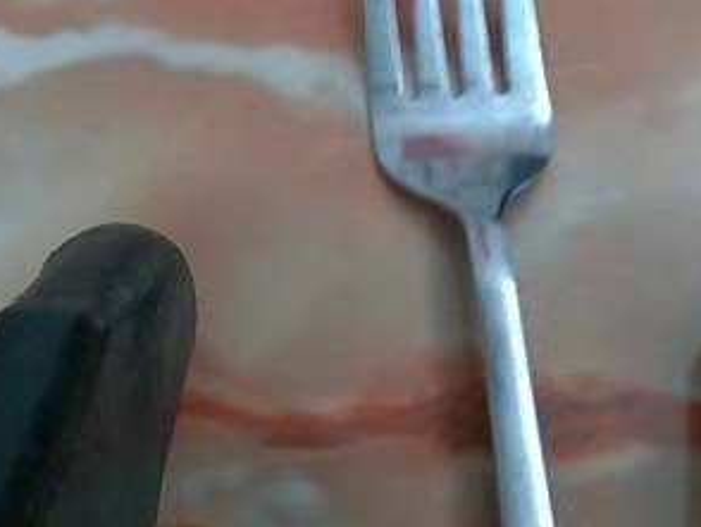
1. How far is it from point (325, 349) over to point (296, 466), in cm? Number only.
1.4
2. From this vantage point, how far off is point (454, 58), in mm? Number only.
134
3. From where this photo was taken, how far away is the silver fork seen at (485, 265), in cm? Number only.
11.6
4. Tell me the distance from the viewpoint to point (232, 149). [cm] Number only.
13.0
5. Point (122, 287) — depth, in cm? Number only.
8.1
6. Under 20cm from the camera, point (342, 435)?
Yes
